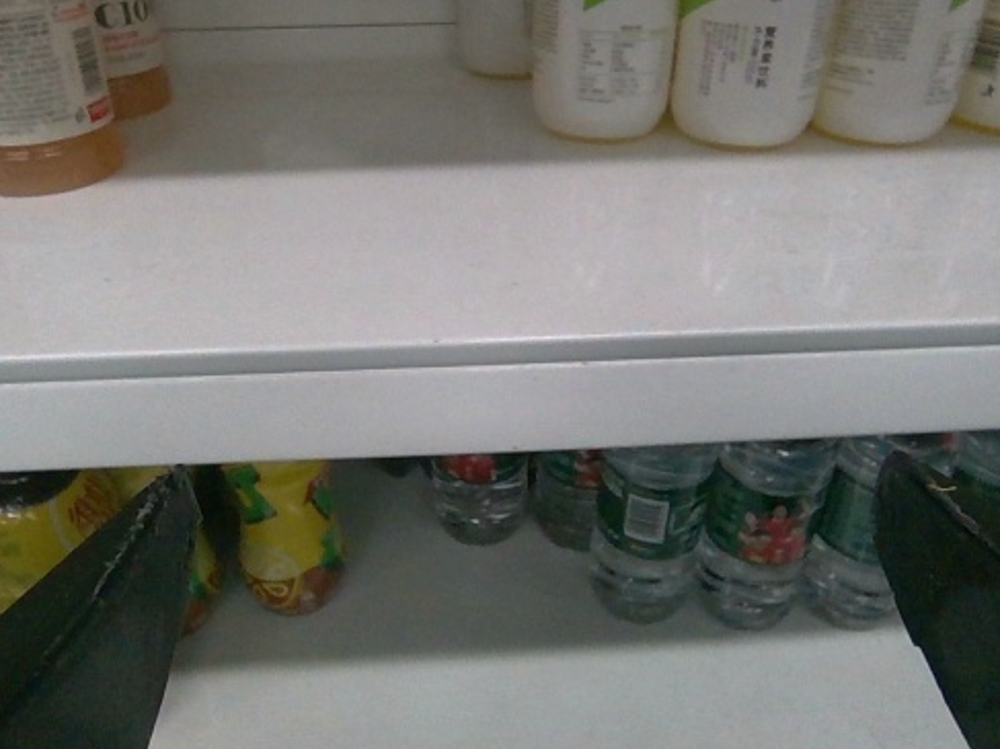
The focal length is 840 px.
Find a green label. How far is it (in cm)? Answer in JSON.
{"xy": [760, 528], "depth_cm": 46.3}
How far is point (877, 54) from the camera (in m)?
0.361
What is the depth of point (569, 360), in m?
0.255
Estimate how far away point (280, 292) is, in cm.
28.0
